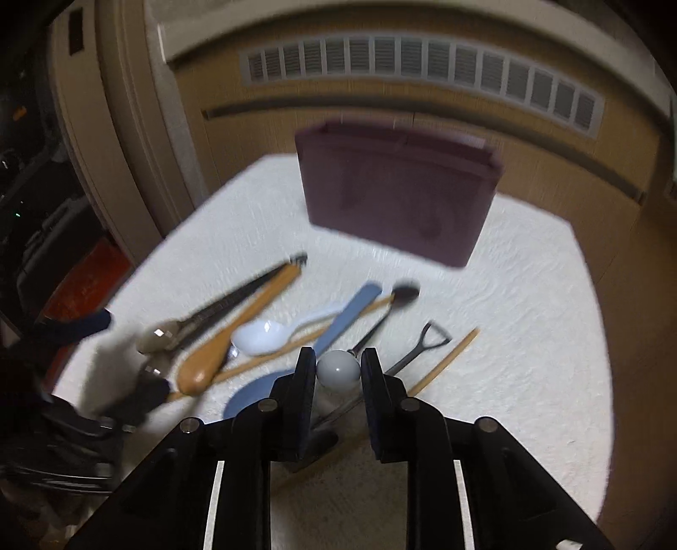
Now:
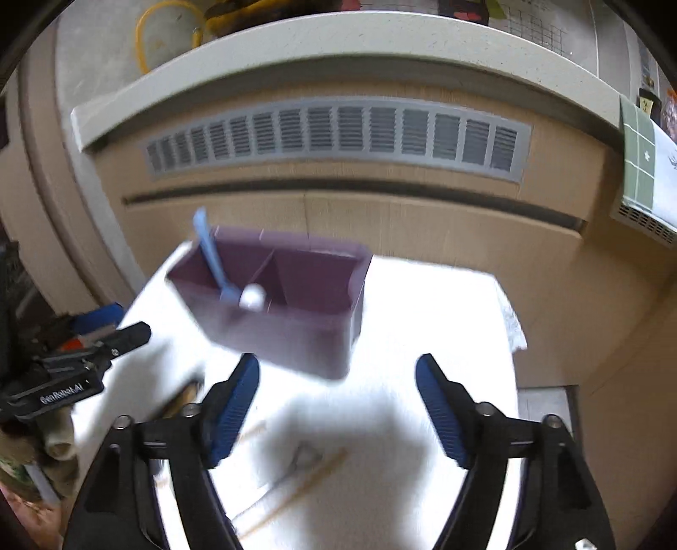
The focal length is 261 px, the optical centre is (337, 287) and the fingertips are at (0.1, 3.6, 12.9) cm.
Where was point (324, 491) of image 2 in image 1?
[453, 373]
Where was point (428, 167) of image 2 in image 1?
[526, 112]
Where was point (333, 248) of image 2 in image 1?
[467, 141]
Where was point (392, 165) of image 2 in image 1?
[497, 104]
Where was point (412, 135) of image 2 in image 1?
[515, 83]
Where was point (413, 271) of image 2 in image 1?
[505, 203]
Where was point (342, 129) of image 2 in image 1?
[457, 65]
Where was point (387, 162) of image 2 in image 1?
[493, 101]
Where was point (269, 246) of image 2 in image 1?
[403, 132]
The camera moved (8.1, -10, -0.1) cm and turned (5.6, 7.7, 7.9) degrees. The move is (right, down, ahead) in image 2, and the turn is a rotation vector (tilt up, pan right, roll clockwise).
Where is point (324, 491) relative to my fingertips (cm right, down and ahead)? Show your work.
Match in image 1: (453, 373)
Lens distortion: too large to triangulate
Depth ~ 17.1 cm
Right of the camera ~ -1.1 cm
Down from the camera ~ 17.4 cm
Offset = (right, down, depth) - fingertips = (-1.1, 17.4, 17.1) - (0.1, 3.6, 12.9) = (-1.2, 13.8, 4.2) cm
Is that point where the fingertips would close? no
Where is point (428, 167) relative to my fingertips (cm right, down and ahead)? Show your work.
Match in image 1: (526, 112)
Lens distortion: too large to triangulate
Depth ~ 27.8 cm
Right of the camera ~ 11.1 cm
Down from the camera ~ -14.5 cm
Offset = (right, down, depth) - fingertips = (11.1, -14.5, 27.8) - (0.1, 3.6, 12.9) = (11.0, -18.1, 14.9) cm
Is that point where the fingertips would close? no
